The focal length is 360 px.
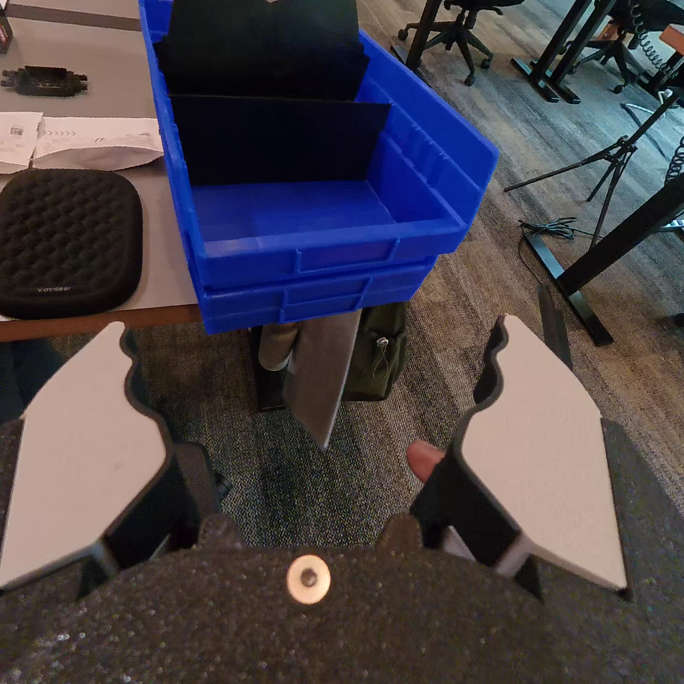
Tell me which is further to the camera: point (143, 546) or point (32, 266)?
point (32, 266)

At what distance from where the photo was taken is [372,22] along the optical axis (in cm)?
264.2

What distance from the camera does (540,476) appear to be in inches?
2.81

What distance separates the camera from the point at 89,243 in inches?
12.38

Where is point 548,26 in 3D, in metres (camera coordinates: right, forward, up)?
(1.931, 3.473, 2.999)

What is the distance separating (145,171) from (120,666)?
483 millimetres

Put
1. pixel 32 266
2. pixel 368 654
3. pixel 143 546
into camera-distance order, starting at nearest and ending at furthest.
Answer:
pixel 368 654 → pixel 143 546 → pixel 32 266

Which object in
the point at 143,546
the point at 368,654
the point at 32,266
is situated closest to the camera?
the point at 368,654

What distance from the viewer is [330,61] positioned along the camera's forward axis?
0.332 metres

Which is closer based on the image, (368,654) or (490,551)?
(368,654)

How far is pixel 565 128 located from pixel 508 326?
305.0 cm

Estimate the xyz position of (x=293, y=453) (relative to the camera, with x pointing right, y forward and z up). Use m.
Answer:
(-0.139, 0.974, -0.300)

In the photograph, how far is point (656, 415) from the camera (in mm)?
1367

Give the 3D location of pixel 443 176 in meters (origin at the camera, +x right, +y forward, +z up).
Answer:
(0.079, 0.290, 0.133)

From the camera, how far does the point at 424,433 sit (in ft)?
3.620

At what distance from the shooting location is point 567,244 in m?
1.769

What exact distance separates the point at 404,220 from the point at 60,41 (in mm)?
605

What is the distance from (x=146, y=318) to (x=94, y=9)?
626 millimetres

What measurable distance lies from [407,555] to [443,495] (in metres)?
0.028

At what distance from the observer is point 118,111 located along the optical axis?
442 millimetres

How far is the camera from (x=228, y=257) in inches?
8.36

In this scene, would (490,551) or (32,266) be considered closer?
(490,551)

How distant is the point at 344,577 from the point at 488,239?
1.801 m
